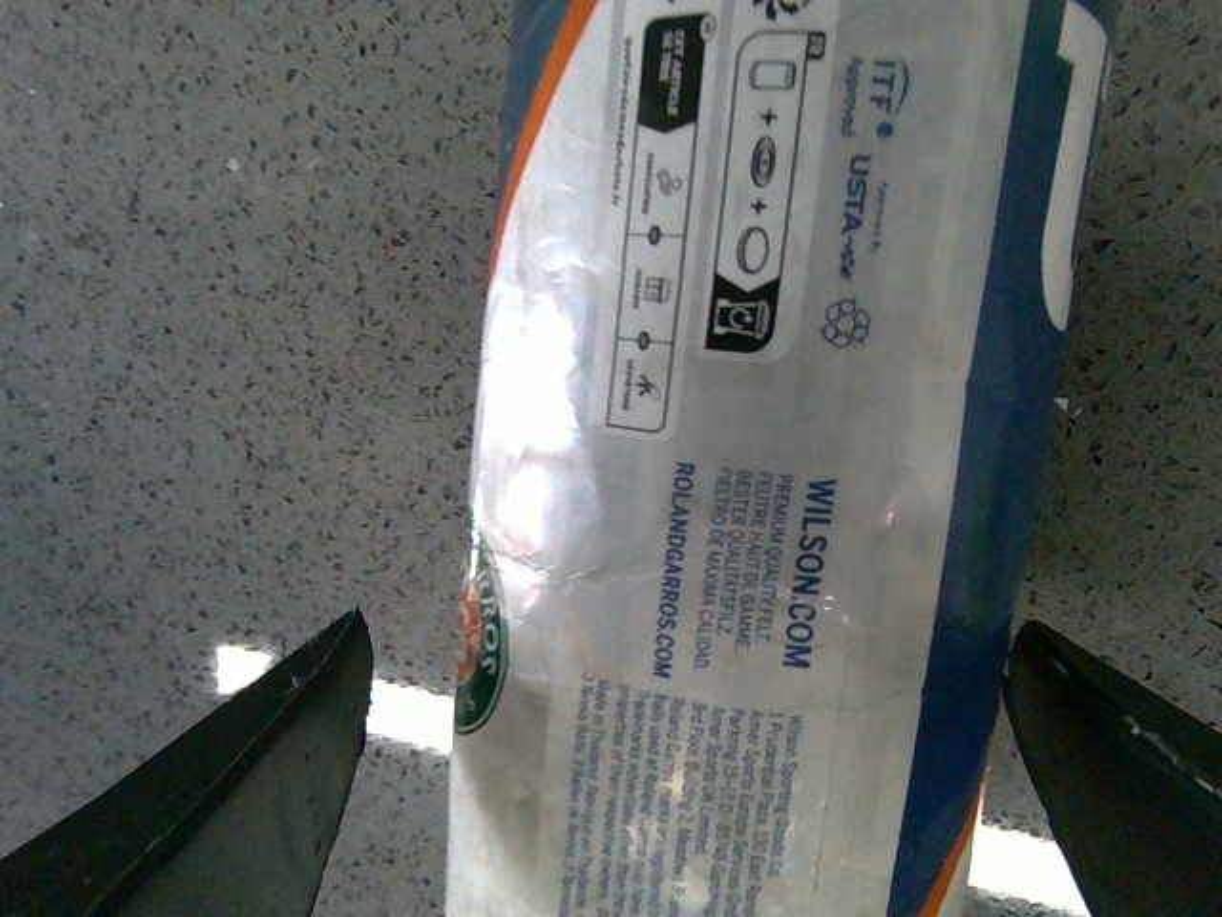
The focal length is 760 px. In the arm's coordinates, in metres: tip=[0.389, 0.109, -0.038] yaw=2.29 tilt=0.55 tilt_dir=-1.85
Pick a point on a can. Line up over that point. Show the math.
Can: at (764, 461)
Spot straight below the gripper: (671, 638)
Offset right in the image ≈ 0.014 m
Offset up in the image ≈ 0.025 m
Image right, in the arm's axes = (cos(yaw), sin(yaw)) = (cos(2.29), sin(2.29)) = (-0.659, 0.752)
Image up, in the arm's axes = (-sin(yaw), cos(yaw)) = (-0.752, -0.659)
Move = offset right × image right + offset up × image up = 0.014 × (-0.659, 0.752) + 0.025 × (-0.752, -0.659) = (-0.028, -0.006) m
Target = tip + move = (0.389, 0.109) + (-0.028, -0.006) = (0.361, 0.103) m
Distance to move = √((-0.028)² + (-0.006)²) = 0.029 m
Lined up to begin with (within 0.02 m)? 0.029 ≥ 0.02, so no
